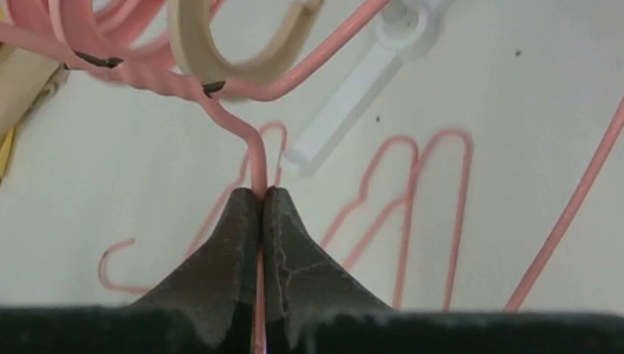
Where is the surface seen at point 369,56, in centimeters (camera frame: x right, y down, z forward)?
(5.7, -12.3, 60.9)

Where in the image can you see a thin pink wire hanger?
[257,150]

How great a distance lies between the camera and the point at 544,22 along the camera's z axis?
1.835 ft

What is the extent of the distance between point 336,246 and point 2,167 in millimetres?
547

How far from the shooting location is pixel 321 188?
0.602m

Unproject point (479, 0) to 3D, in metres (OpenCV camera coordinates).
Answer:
(0.165, -0.176, 0.597)

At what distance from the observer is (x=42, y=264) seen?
744 mm

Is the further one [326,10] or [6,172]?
[6,172]

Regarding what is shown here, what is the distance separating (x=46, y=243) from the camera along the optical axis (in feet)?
2.469

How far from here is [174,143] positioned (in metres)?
0.713

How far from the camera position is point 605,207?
1.595ft

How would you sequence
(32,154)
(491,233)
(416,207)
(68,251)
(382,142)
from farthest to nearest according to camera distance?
(32,154), (68,251), (382,142), (416,207), (491,233)

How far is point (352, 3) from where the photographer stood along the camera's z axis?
0.664 meters

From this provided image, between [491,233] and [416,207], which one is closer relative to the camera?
[491,233]

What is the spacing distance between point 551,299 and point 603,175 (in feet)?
0.351

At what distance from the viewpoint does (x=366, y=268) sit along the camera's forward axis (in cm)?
55.5

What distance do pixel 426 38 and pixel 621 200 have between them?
225 millimetres

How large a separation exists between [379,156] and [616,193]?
0.663ft
